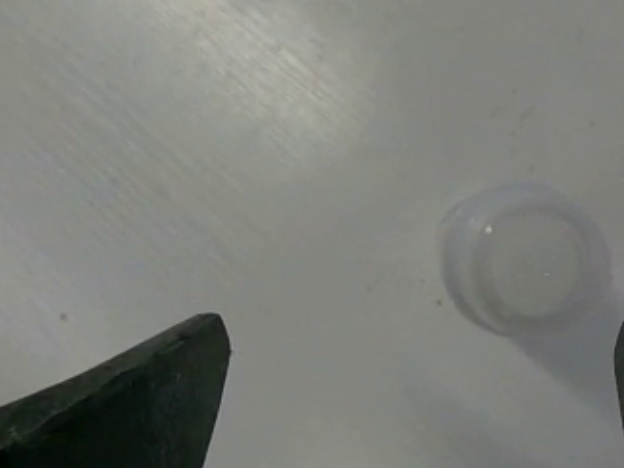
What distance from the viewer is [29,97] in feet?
1.142

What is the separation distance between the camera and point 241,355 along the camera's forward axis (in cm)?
33.6

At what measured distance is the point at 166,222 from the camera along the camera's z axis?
1.115ft

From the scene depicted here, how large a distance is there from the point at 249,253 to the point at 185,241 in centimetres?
2.8

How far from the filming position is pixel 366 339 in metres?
0.327

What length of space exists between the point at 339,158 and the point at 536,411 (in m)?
0.138

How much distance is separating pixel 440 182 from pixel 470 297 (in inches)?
2.02

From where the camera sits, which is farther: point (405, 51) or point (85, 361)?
point (85, 361)

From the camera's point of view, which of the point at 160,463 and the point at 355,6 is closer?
the point at 160,463

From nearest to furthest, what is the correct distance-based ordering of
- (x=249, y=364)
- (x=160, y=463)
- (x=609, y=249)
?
1. (x=160, y=463)
2. (x=609, y=249)
3. (x=249, y=364)

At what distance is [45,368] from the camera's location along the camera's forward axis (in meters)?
0.350

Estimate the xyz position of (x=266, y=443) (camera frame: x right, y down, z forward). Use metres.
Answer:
(-0.019, 0.091, 0.335)

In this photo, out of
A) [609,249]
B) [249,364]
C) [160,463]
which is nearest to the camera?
[160,463]

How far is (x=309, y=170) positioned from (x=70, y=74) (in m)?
0.110

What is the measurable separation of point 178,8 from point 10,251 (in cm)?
12.7

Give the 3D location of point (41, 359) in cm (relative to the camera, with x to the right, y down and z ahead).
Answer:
(-11.5, 5.4, 35.0)

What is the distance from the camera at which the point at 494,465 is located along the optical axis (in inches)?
12.59

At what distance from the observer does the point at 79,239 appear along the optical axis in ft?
1.135

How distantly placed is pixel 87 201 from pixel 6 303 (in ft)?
0.185

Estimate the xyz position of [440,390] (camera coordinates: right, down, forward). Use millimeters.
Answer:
(56, 68, 323)

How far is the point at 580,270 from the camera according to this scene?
30.8 cm

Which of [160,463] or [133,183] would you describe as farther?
[133,183]

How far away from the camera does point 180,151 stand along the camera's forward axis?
338mm
